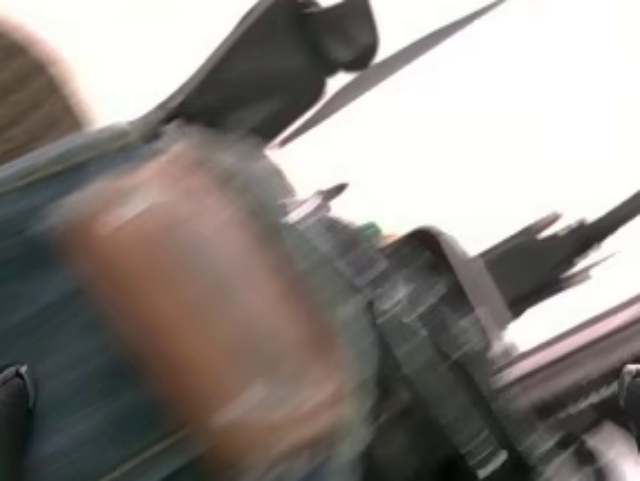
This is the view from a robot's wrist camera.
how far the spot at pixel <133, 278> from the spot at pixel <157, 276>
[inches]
My estimate is 0.1 inches.
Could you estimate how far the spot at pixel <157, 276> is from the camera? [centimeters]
Its depth is about 9.6 centimeters.
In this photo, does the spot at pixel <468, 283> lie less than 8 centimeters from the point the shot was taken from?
No
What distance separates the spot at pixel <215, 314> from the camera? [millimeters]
I'd estimate 96 millimeters.
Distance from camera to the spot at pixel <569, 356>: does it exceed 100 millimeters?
Yes
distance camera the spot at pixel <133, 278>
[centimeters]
That's 9.6 centimeters.
